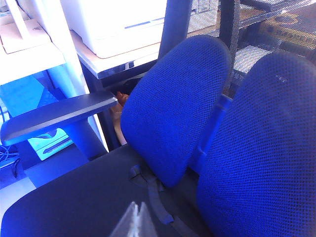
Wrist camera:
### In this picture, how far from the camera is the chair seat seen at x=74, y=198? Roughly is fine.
About 53 centimeters

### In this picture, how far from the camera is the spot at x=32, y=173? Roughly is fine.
About 67 centimeters

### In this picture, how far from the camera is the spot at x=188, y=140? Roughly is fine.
About 42 centimeters

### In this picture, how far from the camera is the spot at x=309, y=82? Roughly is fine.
About 23 centimeters

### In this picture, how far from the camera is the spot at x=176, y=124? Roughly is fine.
About 43 centimeters

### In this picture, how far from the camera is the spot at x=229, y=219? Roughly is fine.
About 38 centimeters

